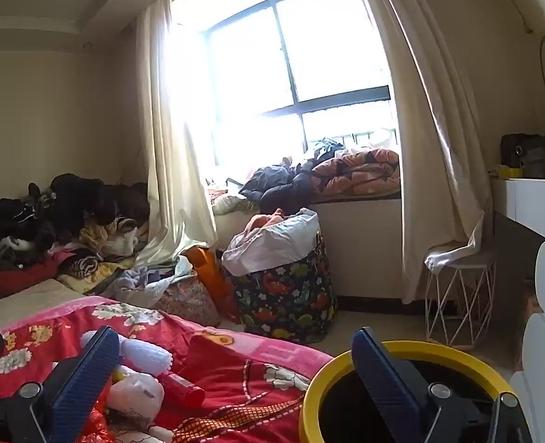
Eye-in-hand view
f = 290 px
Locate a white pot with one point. White pot not found
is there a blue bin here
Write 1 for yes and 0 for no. 0
Say which is more distant from the camera: the spot at pixel (336, 103) or the yellow-rimmed black bin near (354, 425). The spot at pixel (336, 103)
Estimate how far from the lens the spot at pixel (464, 220) is. (in centimeters) A rough figure will do. Write numbers in words. One hundred two centimetres
